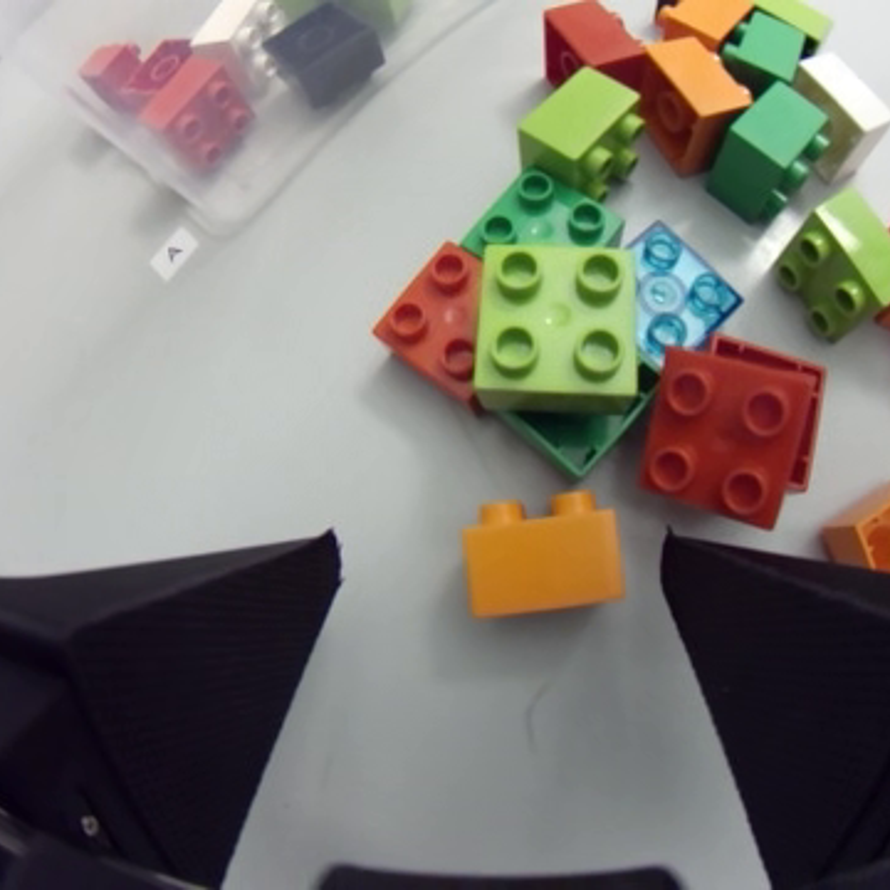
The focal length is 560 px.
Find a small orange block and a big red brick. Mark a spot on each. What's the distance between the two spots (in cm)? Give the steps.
Small orange block: at (542, 555), depth ≈ 11.0 cm
Big red brick: at (735, 426), depth ≈ 10.4 cm
Gap in the image plane ≈ 4.6 cm
Depth gap = 11.0 − 10.4 = 0.6 cm
Distance = √(gap in the image plane² + depth gap²) = √(4.6² + 0.6²) = 4.6 cm
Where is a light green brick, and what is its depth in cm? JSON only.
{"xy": [557, 322], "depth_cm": 10.8}
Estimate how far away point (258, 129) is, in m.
0.143
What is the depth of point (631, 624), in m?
0.134
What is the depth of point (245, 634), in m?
0.072
